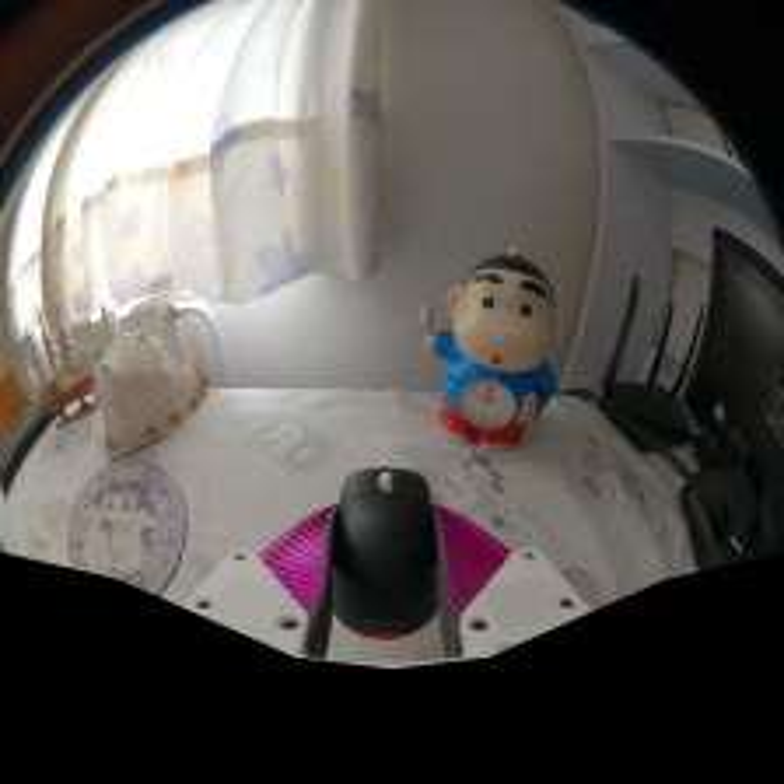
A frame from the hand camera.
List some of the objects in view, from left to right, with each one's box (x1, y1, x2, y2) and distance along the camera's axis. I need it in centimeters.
1. white fabric cover: [4, 388, 693, 662]; 32.3 cm
2. cartoon boy figurine: [424, 248, 564, 448]; 26.1 cm

